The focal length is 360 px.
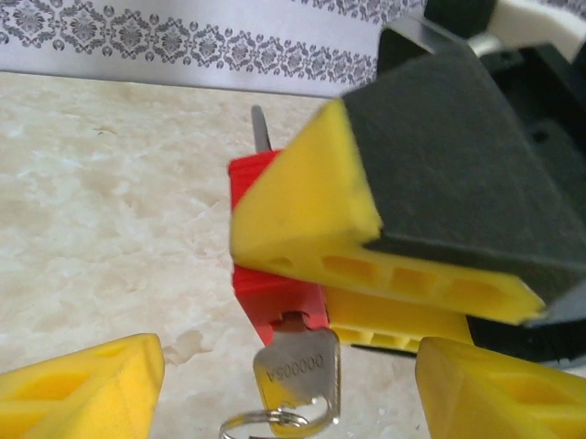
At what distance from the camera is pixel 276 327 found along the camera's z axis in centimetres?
9.3

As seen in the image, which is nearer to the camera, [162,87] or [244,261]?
[244,261]

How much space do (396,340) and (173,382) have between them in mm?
263

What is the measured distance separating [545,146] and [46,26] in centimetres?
57.7

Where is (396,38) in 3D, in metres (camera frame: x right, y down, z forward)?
(0.042, -0.069, 0.135)

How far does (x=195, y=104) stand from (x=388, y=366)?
47.8 cm

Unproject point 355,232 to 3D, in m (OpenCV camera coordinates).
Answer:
(0.011, 0.002, 0.060)

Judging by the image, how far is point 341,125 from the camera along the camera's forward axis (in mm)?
72

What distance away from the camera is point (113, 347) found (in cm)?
8.2

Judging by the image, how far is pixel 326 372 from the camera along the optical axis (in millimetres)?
83

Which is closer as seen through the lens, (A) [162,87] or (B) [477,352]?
(B) [477,352]

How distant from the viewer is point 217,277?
1.302 ft

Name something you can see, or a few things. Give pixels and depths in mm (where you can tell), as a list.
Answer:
- ring [266, 423]
- red padlock [276, 296]: 83 mm
- key [299, 370]: 86 mm

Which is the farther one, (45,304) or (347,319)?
(45,304)

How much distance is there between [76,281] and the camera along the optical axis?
1.097 ft

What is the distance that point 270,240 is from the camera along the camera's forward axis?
7.3 centimetres

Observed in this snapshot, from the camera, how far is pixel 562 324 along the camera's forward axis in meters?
0.09
